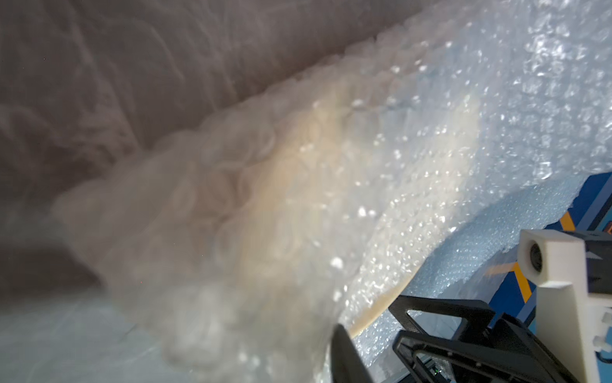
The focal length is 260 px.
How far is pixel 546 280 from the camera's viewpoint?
16.8 centimetres

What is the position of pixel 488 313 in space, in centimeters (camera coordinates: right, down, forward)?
(14.8, 9.3, 21.4)

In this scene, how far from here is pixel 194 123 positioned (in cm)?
7.6

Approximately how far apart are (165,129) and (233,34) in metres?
0.031

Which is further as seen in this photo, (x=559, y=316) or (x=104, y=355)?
(x=559, y=316)

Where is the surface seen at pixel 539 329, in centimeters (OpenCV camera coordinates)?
(16.8, 9.3, 19.0)

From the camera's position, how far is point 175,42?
6.6 cm

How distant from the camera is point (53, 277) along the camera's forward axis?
0.235 feet

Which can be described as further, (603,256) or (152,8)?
(603,256)

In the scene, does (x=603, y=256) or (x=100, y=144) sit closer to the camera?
(x=100, y=144)

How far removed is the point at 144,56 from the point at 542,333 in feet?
0.898

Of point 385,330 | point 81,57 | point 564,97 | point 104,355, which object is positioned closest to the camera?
point 81,57

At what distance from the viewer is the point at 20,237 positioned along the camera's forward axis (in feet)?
0.209

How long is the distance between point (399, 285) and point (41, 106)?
19.9 cm

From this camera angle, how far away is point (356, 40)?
0.309ft

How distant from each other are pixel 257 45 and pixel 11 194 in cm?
7.0

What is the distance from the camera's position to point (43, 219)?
6.5 cm

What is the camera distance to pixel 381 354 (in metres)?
0.275

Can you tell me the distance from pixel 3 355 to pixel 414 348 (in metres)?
0.200

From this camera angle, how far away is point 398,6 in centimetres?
9.8

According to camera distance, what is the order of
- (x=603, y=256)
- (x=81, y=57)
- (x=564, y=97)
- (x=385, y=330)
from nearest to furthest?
(x=81, y=57), (x=564, y=97), (x=603, y=256), (x=385, y=330)

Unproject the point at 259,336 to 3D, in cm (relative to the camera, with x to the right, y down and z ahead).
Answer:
(-1.5, 4.3, 8.3)

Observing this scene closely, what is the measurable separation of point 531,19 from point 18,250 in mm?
182
